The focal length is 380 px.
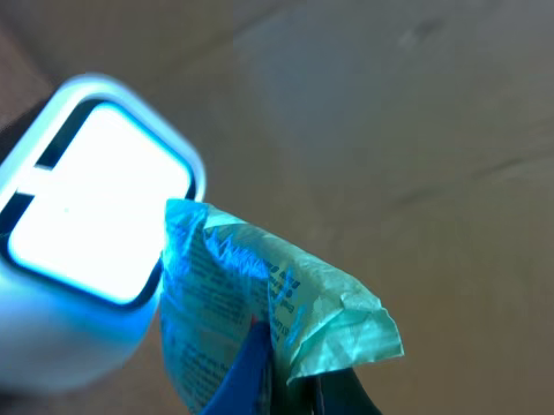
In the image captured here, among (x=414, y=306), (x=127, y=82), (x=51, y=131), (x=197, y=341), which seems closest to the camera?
(x=197, y=341)

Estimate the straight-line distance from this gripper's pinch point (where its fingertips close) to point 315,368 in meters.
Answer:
0.02

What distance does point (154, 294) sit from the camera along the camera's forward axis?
0.18 meters

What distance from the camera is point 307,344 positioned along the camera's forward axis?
0.08 meters

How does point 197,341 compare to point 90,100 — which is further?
point 90,100

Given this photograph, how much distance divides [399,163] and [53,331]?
0.668 feet

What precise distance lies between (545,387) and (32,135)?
39.9 centimetres

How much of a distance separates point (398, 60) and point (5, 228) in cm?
20.2

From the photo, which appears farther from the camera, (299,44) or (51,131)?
(299,44)

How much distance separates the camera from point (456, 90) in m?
0.21

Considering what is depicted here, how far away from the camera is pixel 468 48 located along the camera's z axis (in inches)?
7.79

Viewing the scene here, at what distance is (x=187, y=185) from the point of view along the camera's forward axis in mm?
203

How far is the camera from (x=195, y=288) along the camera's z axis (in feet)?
0.39

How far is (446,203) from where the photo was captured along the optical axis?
244 millimetres

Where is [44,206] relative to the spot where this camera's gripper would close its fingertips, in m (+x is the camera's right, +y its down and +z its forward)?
(-0.095, -0.035, 0.054)

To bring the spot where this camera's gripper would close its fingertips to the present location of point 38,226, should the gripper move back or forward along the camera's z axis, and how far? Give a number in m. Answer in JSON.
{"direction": "forward", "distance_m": 0.052}

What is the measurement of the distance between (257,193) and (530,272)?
20.3 centimetres

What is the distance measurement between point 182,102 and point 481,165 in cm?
19.8

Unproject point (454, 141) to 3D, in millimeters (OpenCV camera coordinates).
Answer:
(110, -41, 223)

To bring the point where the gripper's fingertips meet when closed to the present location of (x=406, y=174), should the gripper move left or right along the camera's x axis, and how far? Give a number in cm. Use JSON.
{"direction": "right", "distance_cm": 7.9}

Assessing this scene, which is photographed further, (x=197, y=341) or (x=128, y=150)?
(x=128, y=150)

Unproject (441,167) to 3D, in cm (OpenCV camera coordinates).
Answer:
(10.6, -2.6, 23.3)

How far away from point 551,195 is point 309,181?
0.16 metres

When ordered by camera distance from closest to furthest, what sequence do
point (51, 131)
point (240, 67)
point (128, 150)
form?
point (51, 131)
point (128, 150)
point (240, 67)

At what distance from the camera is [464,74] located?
20.4 cm

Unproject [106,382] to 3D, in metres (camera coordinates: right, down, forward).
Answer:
(-0.097, 0.100, 0.221)

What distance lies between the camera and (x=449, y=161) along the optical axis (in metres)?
0.23
